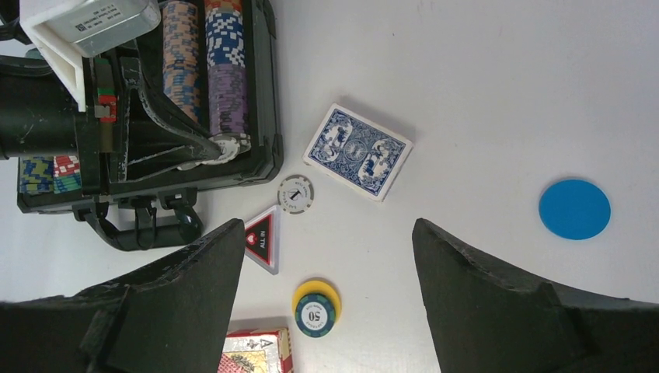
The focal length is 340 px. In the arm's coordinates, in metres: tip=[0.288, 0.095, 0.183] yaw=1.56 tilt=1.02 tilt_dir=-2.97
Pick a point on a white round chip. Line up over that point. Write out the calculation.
White round chip: pixel (296, 188)
Going straight down, the gripper lands at: (385, 222)
Error right in the picture ≈ -0.092 m
Error up in the picture ≈ 0.036 m
Picture right, in the arm's axes = (cos(yaw), sin(yaw)) = (cos(1.56), sin(1.56)) = (0.011, 1.000)
Picture up, in the arm's axes = (-sin(yaw), cos(yaw)) = (-1.000, 0.011)
Move = error right × picture right + error up × picture up = -0.092 × (0.011, 1.000) + 0.036 × (-1.000, 0.011) = (-0.037, -0.092) m
Target = tip + move = (0.288, 0.095) + (-0.037, -0.092) = (0.251, 0.003) m
Distance to move = √((-0.037)² + (-0.092)²) = 0.099 m
Lined up to begin with (within 0.02 m)? 0.099 ≥ 0.02, so no
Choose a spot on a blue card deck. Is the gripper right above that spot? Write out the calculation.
Blue card deck: pixel (357, 151)
Going straight down, the gripper lands at: (385, 222)
Error right in the picture ≈ -0.023 m
Error up in the picture ≈ 0.067 m
Picture right, in the arm's axes = (cos(yaw), sin(yaw)) = (cos(1.56), sin(1.56)) = (0.011, 1.000)
Picture up, in the arm's axes = (-sin(yaw), cos(yaw)) = (-1.000, 0.011)
Move = error right × picture right + error up × picture up = -0.023 × (0.011, 1.000) + 0.067 × (-1.000, 0.011) = (-0.067, -0.022) m
Target = tip + move = (0.288, 0.095) + (-0.067, -0.022) = (0.221, 0.073) m
Distance to move = √((-0.067)² + (-0.022)²) = 0.071 m
Lined up (within 0.02 m)? 0.071 ≥ 0.02, so no
